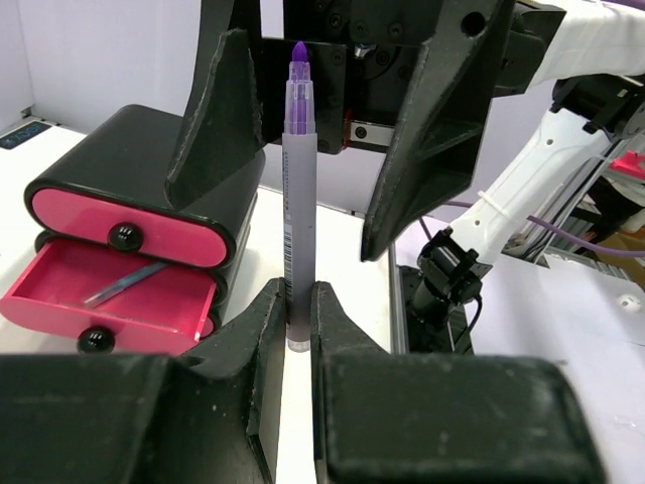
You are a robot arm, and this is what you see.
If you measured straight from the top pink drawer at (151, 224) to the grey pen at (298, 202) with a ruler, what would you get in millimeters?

275 millimeters

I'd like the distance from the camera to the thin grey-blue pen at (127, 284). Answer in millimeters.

408 millimeters

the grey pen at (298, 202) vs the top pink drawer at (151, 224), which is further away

the top pink drawer

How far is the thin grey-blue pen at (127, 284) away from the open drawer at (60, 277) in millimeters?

63 millimeters

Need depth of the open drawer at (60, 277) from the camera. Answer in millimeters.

395 millimeters

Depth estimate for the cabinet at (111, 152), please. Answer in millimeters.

398 millimeters

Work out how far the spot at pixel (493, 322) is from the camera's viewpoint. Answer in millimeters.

652 millimeters

